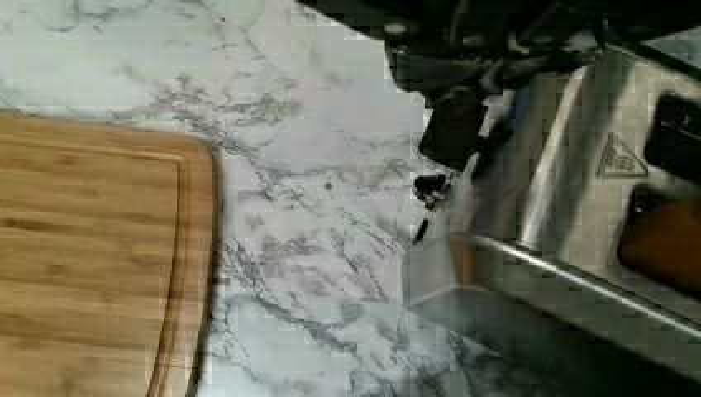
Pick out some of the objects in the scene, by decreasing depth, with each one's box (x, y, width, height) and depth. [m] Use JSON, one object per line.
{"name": "wooden cutting board", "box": [0, 112, 215, 285], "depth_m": 0.370}
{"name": "stainless steel toaster", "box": [403, 48, 298, 347], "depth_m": 0.217}

